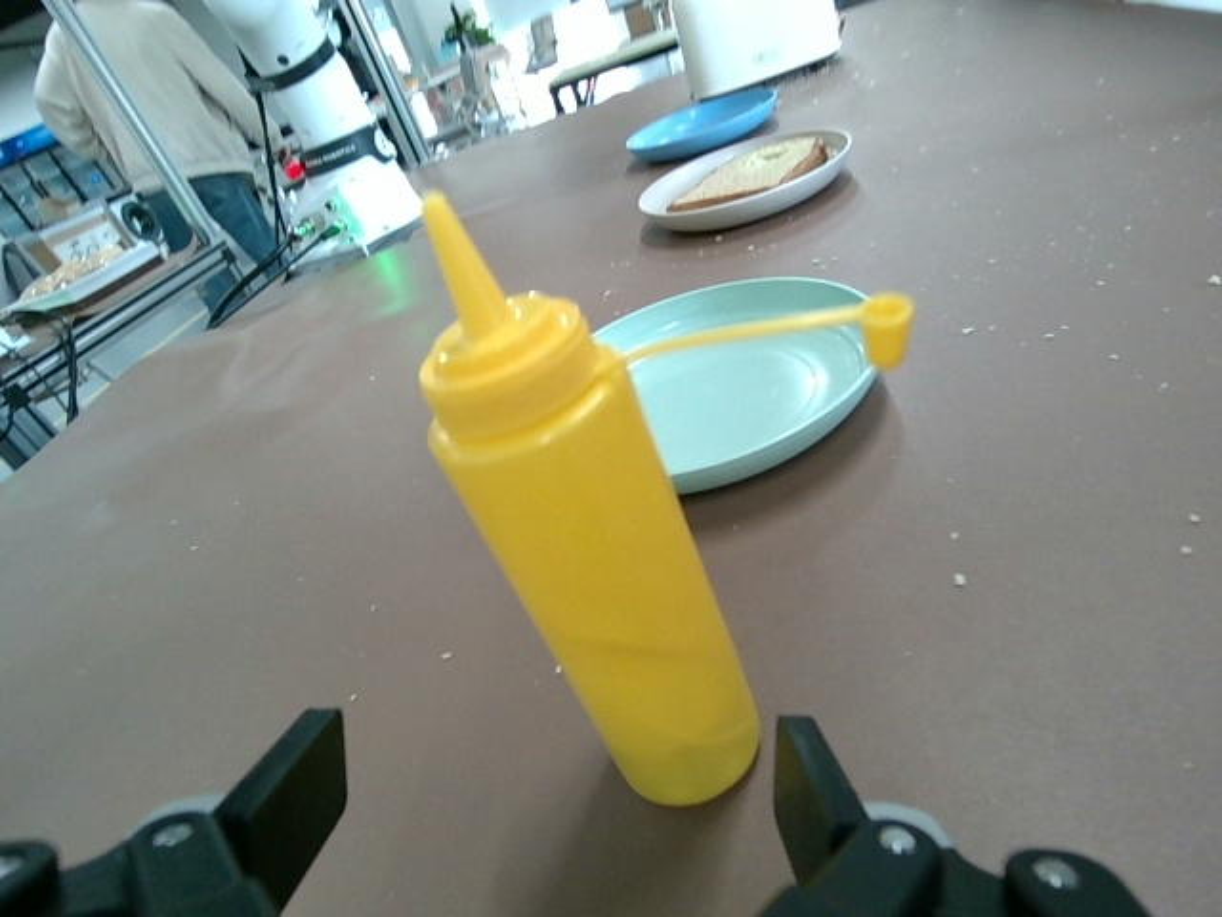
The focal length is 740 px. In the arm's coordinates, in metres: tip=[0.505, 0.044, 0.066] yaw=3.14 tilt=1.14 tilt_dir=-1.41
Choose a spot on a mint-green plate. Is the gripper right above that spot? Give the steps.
Mint-green plate: at (736, 409)
Going straight down, the gripper lands at: (667, 893)
Offset right in the picture ~ 0.058 m
Offset up in the picture ~ 0.231 m
Picture right, in the arm's axes = (cos(yaw), sin(yaw)) = (cos(3.14), sin(3.14)) = (-1.000, 0.002)
Picture up, in the arm's axes = (-sin(yaw), cos(yaw)) = (-0.002, -1.000)
Move = offset right * picture right + offset up * picture up = 0.058 * (-1.000, 0.002) + 0.231 * (-0.002, -1.000) = (-0.058, -0.231) m
New position = tip + move = (0.505, 0.044) + (-0.058, -0.231) = (0.447, -0.187) m
Distance to move = sqrt((-0.058)**2 + (-0.231)**2) = 0.238 m
Lined up (within 0.02 m)? 0.238 >= 0.02, so no
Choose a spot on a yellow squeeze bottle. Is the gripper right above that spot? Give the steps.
Yellow squeeze bottle: at (541, 440)
Going straight down, the gripper lands at: (667, 893)
Offset right in the picture ~ 0.018 m, after correcting for the viewing angle (in raw pixels, the point is left of the landing spot)
Offset up in the picture ~ 0.021 m
Picture right, in the arm's axes = (cos(yaw), sin(yaw)) = (cos(3.14), sin(3.14)) = (-1.000, 0.002)
Picture up, in the arm's axes = (-sin(yaw), cos(yaw)) = (-0.002, -1.000)
Move = offset right * picture right + offset up * picture up = 0.018 * (-1.000, 0.002) + 0.021 * (-0.002, -1.000) = (-0.018, -0.021) m
New position = tip + move = (0.505, 0.044) + (-0.018, -0.021) = (0.487, 0.023) m
Distance to move = sqrt((-0.018)**2 + (-0.021)**2) = 0.028 m
Lined up (within 0.02 m)? 0.028 >= 0.02, so no
